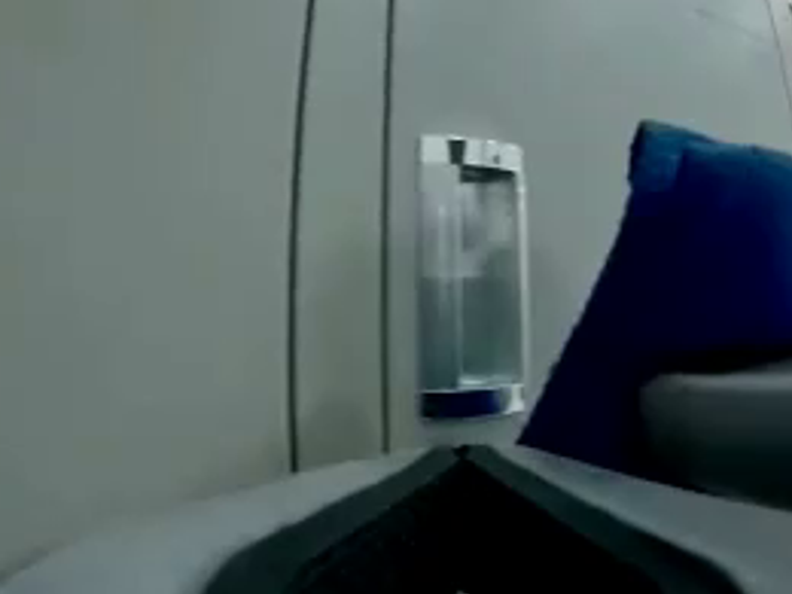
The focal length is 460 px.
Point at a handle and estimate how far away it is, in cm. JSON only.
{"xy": [470, 275], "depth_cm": 17.2}
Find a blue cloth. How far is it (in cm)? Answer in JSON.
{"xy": [738, 287], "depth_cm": 8.4}
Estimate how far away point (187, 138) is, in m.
0.144
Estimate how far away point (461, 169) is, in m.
0.177
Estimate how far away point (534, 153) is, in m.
0.189
